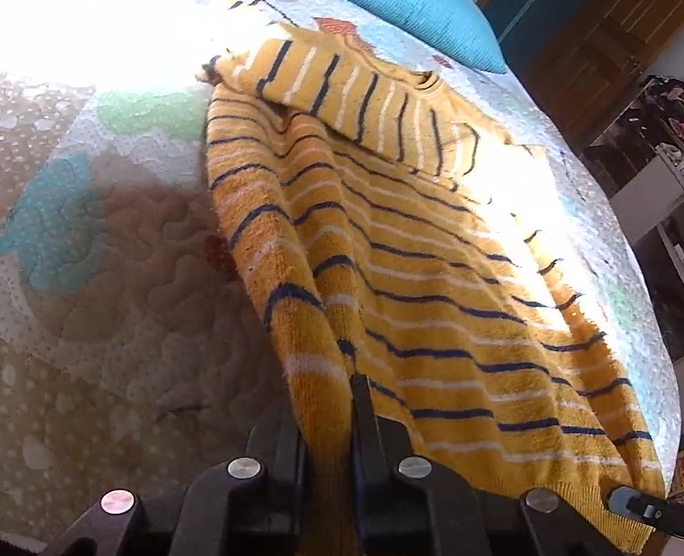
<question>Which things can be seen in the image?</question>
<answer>Striped sweater, bed, quilted cover, blue pillow, wooden door, gripper jaws</answer>
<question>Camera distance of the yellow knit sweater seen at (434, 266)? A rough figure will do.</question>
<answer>11 inches</answer>
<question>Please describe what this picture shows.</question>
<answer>A yellow sweater with dark blue and white stripes lies on a bed with a patterned quilted cover, with black gripper jaws at the bottom of the view.</answer>
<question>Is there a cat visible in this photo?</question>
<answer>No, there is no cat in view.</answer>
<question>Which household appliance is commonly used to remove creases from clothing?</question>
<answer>An iron</answer>
